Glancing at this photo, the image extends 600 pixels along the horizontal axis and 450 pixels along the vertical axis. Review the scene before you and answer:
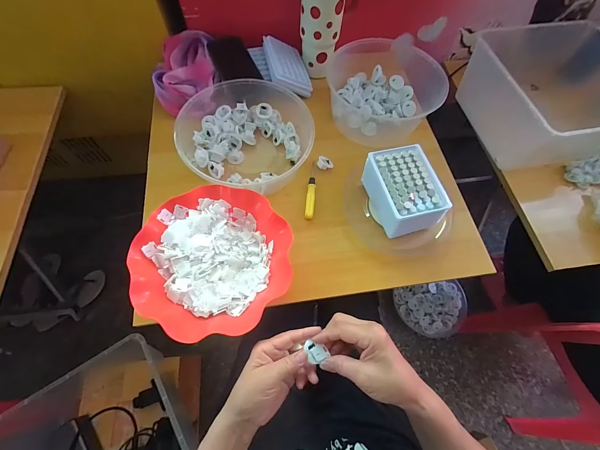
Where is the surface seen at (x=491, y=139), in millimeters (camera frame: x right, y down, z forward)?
(423, -189, 599)

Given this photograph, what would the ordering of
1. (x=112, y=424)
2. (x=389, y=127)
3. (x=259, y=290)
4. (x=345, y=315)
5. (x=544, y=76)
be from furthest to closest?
(x=544, y=76) > (x=112, y=424) > (x=389, y=127) > (x=259, y=290) > (x=345, y=315)

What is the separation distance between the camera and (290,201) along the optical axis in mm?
518

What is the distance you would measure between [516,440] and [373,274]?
0.91m

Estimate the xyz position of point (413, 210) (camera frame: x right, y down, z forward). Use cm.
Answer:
(17.8, -2.3, 42.4)

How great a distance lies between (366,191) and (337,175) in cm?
6.4

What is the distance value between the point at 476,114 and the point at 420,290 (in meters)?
0.57

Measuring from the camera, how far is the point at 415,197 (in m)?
0.43

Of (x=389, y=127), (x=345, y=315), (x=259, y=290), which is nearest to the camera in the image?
(x=345, y=315)

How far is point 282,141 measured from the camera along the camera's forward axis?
21.14 inches

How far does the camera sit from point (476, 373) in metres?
0.91

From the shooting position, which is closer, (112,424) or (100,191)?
(112,424)

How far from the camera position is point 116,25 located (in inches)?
29.76

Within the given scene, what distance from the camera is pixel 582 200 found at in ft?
1.93

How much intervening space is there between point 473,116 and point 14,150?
1.09 meters

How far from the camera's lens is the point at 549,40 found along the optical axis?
62.5 centimetres

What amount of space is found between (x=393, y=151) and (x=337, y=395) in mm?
436

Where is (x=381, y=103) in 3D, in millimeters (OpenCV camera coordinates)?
(180, -268, 596)

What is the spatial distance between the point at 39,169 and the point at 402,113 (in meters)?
0.79

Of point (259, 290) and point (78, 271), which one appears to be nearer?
point (259, 290)

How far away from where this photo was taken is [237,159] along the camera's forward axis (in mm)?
536

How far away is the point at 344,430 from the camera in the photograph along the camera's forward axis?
44.7cm

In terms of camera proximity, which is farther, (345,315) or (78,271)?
(78,271)
